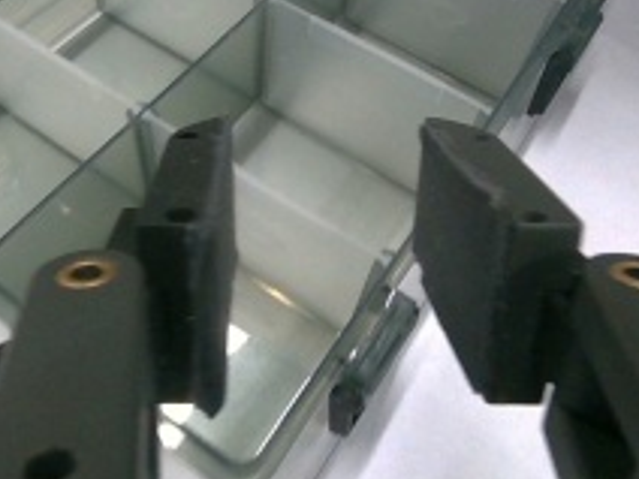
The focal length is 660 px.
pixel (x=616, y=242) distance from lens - 193 mm
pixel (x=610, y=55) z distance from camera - 231 mm
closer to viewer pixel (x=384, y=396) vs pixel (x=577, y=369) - pixel (x=577, y=369)
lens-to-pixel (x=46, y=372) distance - 62 mm
